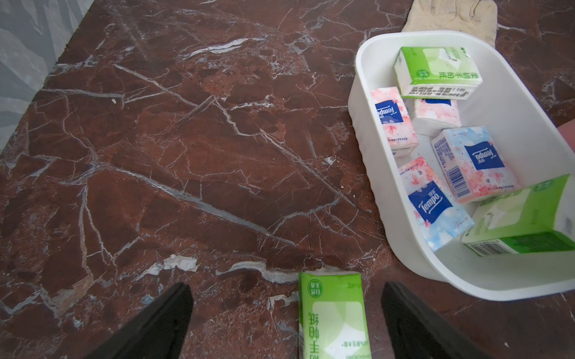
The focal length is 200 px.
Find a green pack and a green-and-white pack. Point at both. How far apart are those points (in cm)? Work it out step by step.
Green pack: pixel (524, 221), depth ≈ 15.3 cm
Green-and-white pack: pixel (334, 337), depth ≈ 14.8 cm
Difference across the image ≈ 16.6 cm
Depth difference = 15.3 − 14.8 = 0.5 cm
Distance = √(difference across the image² + depth difference²) = √(16.6² + 0.5²) = 16.6 cm
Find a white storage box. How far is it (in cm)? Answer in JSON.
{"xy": [502, 107], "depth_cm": 21.6}
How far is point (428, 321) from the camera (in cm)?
6.7
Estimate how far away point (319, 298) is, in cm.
15.7
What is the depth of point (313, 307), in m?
0.155
